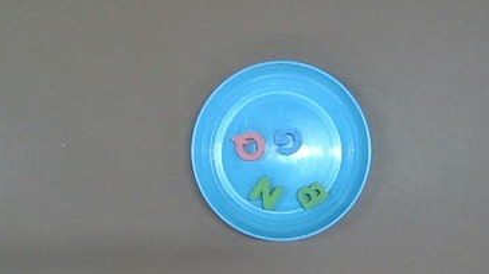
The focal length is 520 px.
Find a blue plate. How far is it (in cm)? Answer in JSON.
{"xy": [282, 136], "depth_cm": 58.8}
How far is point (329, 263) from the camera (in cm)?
60.1
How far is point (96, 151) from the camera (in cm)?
60.0
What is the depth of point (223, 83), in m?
0.573
